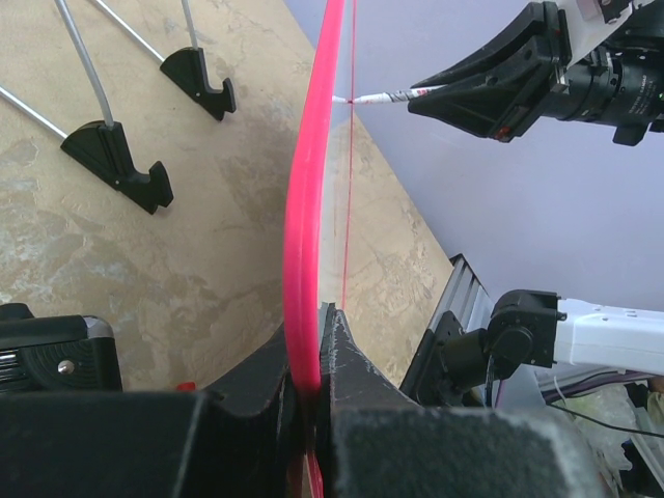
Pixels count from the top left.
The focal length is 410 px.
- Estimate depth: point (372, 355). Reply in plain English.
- About 43 cm.
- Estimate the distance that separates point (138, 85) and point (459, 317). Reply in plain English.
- My estimate is 52 cm.
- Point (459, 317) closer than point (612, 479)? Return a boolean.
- True
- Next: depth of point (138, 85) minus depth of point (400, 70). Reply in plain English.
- Looks like -33 cm.
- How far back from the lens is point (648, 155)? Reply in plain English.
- Roughly 59 cm.
